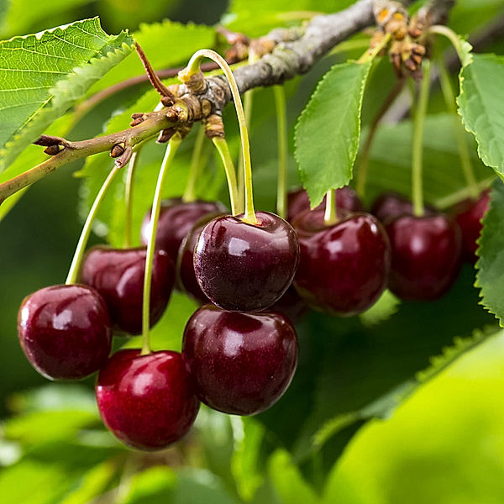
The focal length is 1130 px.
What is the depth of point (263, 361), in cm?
24.3
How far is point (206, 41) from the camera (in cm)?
31.5
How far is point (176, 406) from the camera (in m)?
0.252
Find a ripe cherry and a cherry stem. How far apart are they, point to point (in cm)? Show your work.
Ripe cherry: at (239, 358), depth ~ 24.2 cm
Cherry stem: at (151, 239), depth ~ 25.6 cm
Offset in the image plane ~ 3.2 cm
Depth offset = 25.6 - 24.2 = 1.4 cm
Total distance = sqrt(offset in the image plane**2 + depth offset**2) = sqrt(3.2**2 + 1.4**2) = 3.5 cm
